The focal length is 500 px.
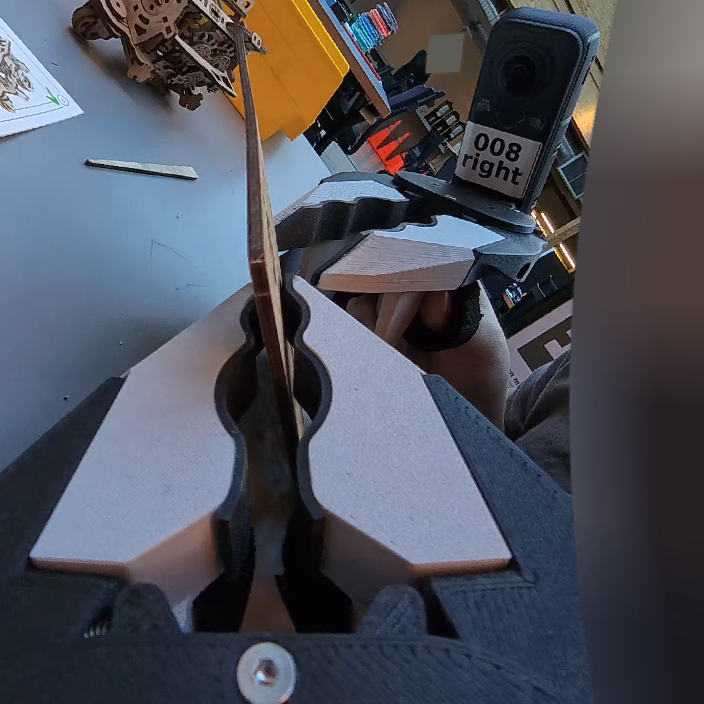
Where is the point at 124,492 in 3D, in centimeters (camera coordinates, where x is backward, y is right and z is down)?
(-7.0, -3.4, 2.1)

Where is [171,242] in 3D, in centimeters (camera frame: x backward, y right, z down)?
(-25.8, -9.9, -6.0)

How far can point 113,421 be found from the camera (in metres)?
0.08

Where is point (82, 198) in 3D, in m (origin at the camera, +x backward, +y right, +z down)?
(-0.208, -0.123, -0.070)

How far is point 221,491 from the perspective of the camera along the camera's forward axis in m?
0.07

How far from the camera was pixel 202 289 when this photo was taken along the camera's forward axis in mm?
260

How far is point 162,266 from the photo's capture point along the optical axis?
0.779ft

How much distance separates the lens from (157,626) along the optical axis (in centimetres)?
5.6

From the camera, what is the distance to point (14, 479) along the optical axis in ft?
0.23

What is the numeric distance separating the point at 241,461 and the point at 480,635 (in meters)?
0.04

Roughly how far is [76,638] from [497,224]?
0.729ft

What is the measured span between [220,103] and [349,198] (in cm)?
32.8

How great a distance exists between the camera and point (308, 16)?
0.60 metres

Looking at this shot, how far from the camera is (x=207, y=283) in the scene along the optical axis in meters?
0.27

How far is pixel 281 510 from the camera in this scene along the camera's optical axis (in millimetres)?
226
